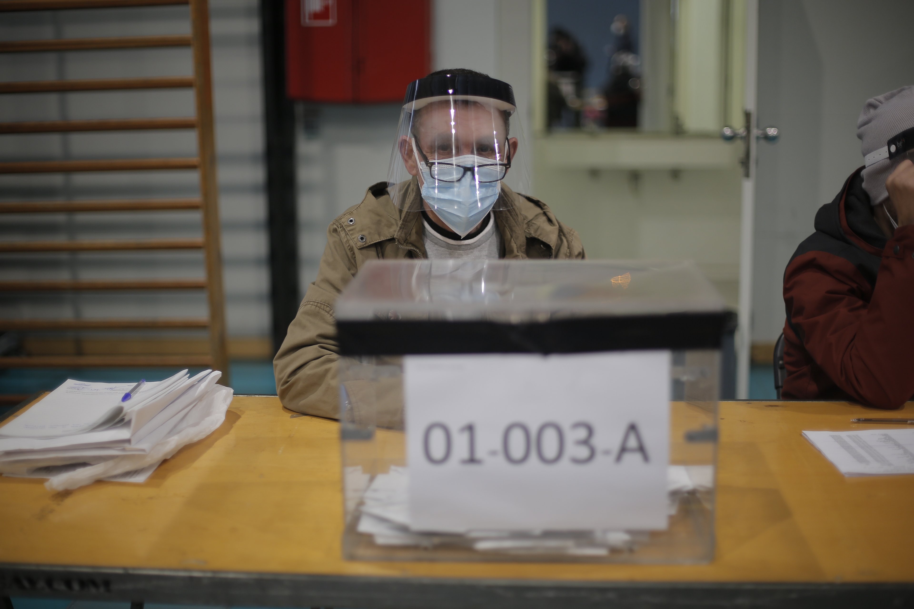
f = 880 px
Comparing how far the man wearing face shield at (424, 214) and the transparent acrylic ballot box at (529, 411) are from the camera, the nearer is the transparent acrylic ballot box.
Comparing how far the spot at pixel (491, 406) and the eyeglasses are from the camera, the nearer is the spot at pixel (491, 406).
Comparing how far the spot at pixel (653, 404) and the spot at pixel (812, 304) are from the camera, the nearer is the spot at pixel (653, 404).
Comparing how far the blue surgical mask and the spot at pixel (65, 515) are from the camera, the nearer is the spot at pixel (65, 515).
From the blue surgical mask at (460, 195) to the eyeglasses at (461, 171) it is 4 centimetres.
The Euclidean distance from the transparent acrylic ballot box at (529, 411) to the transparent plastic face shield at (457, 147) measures 68 centimetres.
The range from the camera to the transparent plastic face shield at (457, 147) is 147 centimetres.
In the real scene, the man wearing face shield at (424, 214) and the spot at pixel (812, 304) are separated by 67 centimetres, point to point.
